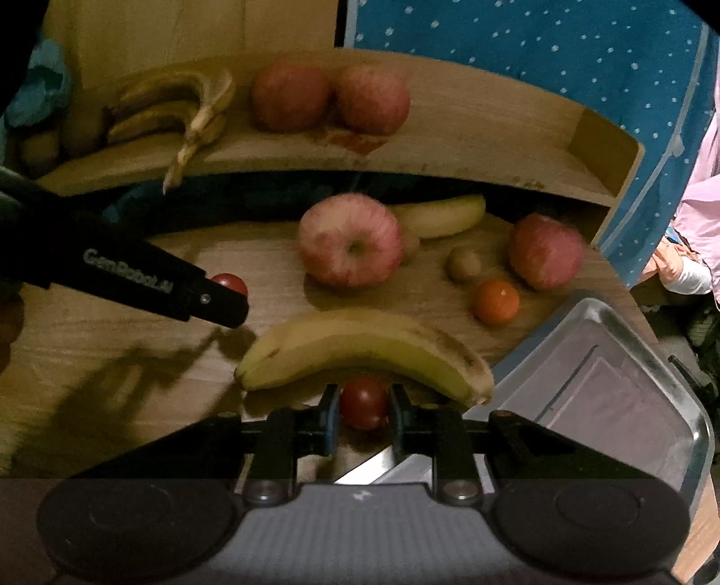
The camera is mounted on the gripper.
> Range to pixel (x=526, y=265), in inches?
~9.0 in
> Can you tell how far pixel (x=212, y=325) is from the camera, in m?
~0.197 m
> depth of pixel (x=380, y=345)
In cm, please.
~16.8 cm
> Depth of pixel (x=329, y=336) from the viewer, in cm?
~16.8 cm
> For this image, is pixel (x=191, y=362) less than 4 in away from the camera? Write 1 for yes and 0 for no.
0
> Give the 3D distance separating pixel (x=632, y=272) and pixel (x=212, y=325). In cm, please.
~56.8 cm
